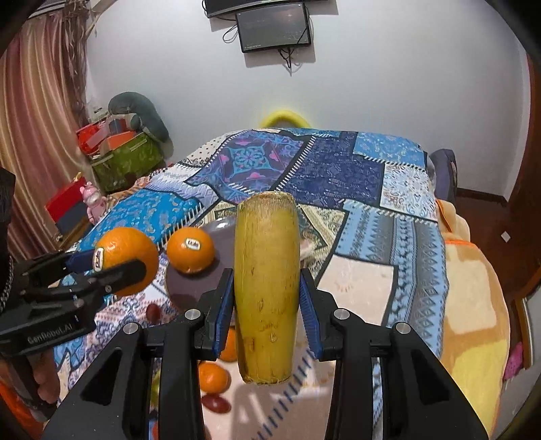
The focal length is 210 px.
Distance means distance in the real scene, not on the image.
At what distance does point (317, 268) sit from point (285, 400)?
169 millimetres

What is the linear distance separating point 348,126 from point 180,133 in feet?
3.901

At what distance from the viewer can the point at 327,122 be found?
1144 mm

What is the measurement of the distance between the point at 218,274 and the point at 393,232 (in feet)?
0.892

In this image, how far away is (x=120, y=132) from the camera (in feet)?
3.697

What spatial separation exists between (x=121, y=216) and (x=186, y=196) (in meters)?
0.149

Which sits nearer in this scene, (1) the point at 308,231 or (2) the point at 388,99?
(1) the point at 308,231

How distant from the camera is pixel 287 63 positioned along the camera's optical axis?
37.12 inches

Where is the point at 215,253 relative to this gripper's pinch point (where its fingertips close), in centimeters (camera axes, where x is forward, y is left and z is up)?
(17.2, 7.3, -0.6)

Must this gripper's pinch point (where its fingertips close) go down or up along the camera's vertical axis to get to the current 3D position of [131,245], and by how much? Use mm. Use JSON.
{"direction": "up", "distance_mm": 20}

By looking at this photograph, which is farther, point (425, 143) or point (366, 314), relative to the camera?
point (425, 143)

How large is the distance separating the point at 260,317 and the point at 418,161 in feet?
1.643

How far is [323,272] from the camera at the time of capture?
0.846 ft

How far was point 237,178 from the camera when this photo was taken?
452mm

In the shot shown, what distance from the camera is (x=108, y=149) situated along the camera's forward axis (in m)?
1.053

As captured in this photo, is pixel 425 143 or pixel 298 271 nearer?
pixel 298 271

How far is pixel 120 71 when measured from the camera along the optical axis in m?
1.042

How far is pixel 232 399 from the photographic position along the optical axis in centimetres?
14.9

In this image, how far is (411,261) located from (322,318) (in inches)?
9.58

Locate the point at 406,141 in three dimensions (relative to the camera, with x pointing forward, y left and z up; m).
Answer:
(0.422, -0.372, 0.215)

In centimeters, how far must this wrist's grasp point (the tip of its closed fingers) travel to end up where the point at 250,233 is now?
4.0

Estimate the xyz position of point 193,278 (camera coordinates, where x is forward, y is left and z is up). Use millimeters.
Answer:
(270, 98, -74)

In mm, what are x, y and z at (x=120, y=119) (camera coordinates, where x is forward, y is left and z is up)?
(1117, 1044, 760)

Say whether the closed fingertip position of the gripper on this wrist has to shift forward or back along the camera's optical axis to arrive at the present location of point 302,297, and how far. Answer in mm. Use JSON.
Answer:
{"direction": "back", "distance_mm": 30}

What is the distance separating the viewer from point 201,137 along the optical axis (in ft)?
4.554

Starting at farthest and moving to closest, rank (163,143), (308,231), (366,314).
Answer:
(163,143), (308,231), (366,314)

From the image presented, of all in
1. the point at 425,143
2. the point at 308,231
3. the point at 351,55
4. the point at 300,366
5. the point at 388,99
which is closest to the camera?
the point at 300,366
